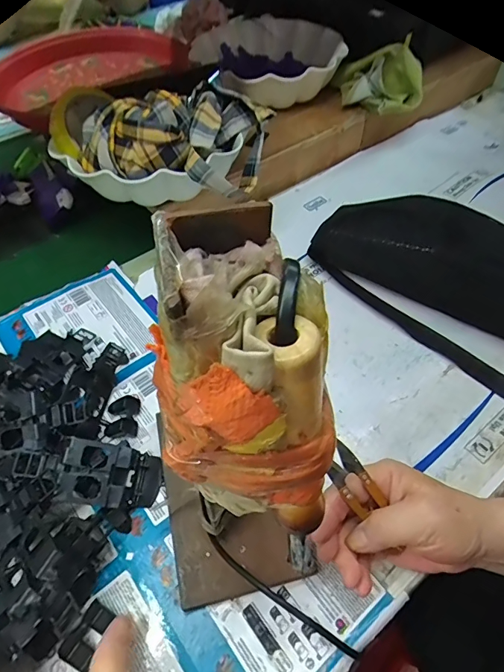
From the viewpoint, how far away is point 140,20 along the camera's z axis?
1.025 m

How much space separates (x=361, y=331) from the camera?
437 millimetres

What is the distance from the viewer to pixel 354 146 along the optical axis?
2.127ft

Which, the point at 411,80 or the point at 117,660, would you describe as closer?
the point at 117,660

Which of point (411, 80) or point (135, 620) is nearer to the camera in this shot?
point (135, 620)

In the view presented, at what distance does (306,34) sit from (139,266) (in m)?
0.482

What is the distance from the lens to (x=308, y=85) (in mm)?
582

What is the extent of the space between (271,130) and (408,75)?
245 mm

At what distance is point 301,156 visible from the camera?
22.28 inches

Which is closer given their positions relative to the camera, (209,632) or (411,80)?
(209,632)

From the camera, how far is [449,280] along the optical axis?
40.9cm

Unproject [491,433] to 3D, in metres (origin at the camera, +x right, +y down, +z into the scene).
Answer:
(0.216, 0.088, 0.373)

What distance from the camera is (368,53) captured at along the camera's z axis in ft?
2.045

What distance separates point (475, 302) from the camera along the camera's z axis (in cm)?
40.7

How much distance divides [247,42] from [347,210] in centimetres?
42.4

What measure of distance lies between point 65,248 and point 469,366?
52.1cm

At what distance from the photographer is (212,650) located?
28.4 centimetres

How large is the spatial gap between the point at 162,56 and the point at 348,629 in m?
0.880

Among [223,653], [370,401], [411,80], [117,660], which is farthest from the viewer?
[411,80]

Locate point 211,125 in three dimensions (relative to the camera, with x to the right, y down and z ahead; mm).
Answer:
(-43, -223, 438)

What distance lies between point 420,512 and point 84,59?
0.875 meters

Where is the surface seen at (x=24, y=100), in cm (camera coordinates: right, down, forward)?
(-36.1, -37.3, 65.7)

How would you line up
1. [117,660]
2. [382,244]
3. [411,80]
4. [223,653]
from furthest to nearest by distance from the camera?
[411,80] > [382,244] > [223,653] > [117,660]
